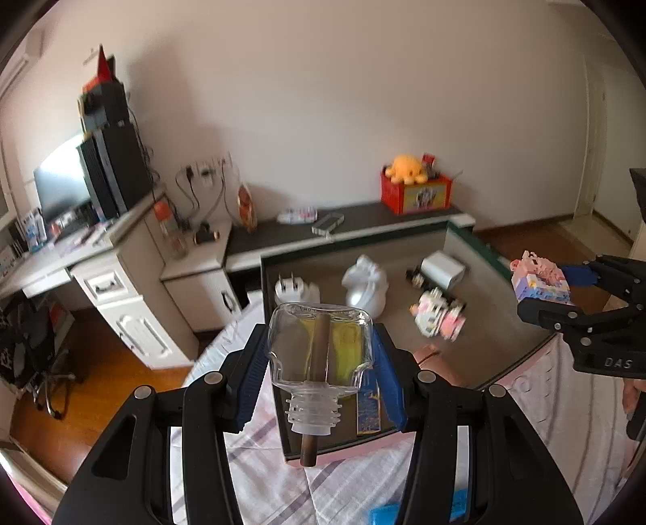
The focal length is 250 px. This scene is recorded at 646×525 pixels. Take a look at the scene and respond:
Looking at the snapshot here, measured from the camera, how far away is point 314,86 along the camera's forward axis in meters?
0.913

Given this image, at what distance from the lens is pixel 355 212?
119.0 cm

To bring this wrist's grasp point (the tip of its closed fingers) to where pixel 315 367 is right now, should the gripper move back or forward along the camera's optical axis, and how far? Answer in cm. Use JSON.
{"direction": "back", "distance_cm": 3.2}

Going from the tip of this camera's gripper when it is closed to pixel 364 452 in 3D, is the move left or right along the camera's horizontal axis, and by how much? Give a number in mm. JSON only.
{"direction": "right", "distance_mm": 36}

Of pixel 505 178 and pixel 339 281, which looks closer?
pixel 339 281

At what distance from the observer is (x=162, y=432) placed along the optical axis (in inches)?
2.19

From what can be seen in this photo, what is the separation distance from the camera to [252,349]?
0.094m

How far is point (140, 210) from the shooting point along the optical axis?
799 mm

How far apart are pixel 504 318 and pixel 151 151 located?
137.2 cm

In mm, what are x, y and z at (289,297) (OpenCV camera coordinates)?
(-27, 32, 244)

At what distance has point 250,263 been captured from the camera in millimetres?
955

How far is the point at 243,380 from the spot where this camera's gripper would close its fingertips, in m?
0.060

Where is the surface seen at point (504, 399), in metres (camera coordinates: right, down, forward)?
(0.062, 0.044, 0.055)

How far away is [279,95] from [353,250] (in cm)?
96.5

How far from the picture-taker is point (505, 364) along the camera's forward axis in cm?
18.9

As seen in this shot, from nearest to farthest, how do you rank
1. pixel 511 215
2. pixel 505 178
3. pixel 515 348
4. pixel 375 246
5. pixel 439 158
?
pixel 515 348, pixel 375 246, pixel 439 158, pixel 505 178, pixel 511 215

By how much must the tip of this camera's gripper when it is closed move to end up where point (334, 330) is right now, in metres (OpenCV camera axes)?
(0.008, -0.005, -0.017)

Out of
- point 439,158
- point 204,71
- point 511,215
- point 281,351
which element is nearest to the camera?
point 281,351

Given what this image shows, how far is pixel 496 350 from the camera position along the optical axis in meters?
0.206

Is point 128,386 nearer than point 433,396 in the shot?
No

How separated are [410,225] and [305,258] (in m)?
0.152

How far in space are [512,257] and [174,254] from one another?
6.804 feet

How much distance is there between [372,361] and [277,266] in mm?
222

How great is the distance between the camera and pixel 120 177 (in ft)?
2.276

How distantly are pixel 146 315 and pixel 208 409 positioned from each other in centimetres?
97.9

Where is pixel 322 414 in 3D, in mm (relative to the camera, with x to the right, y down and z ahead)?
(2, 58, 85)
